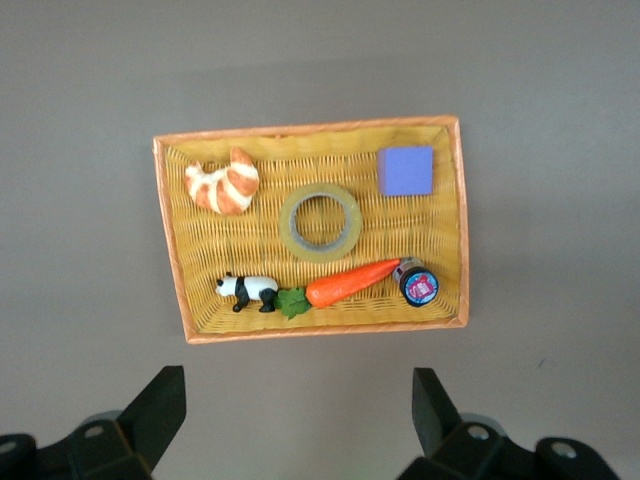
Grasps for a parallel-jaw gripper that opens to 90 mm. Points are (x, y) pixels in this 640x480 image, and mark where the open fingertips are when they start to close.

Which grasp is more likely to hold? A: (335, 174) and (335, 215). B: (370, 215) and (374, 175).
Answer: A

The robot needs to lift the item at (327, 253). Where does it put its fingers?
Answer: [[335, 222], [365, 224]]

